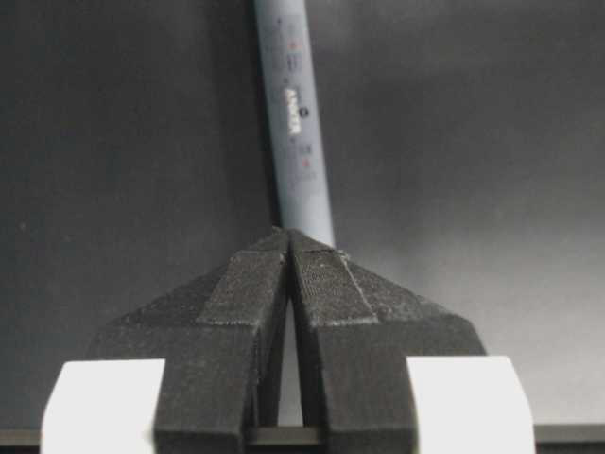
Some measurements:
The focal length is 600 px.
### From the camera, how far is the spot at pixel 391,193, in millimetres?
264 mm

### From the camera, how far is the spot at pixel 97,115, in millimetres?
271 mm

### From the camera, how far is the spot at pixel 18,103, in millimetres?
274 mm

